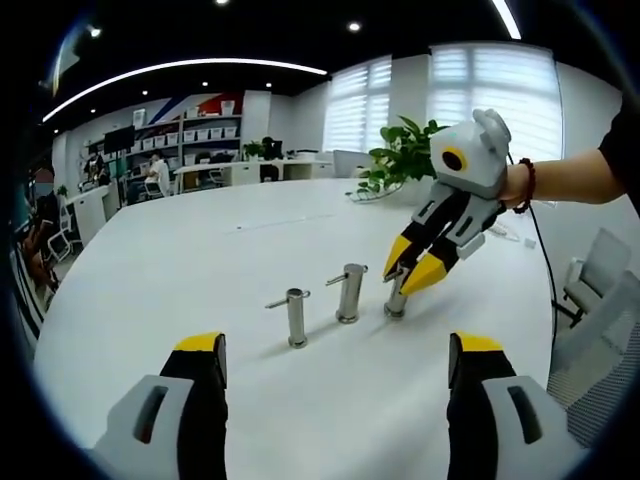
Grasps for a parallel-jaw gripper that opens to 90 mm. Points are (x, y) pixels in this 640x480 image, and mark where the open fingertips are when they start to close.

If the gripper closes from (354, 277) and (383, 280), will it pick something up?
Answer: No

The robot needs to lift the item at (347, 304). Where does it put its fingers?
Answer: [[311, 301], [368, 289]]

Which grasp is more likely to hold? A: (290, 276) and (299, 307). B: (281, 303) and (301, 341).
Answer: B

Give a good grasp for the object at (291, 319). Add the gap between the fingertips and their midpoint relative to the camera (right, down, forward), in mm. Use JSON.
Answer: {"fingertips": [[248, 326], [322, 315]], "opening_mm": 67, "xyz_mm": [-40, 68, 172]}

